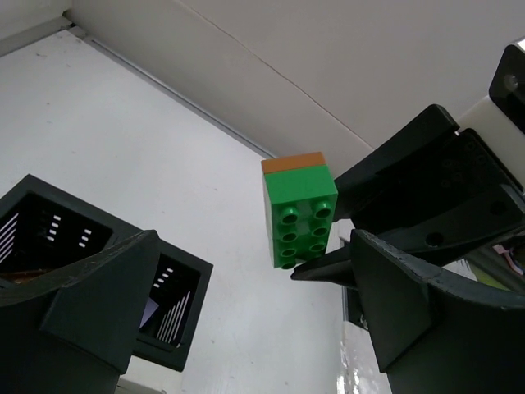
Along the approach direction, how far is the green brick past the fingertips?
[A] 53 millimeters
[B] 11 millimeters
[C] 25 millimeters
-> B
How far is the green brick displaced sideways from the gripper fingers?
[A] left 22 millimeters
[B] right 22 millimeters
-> B
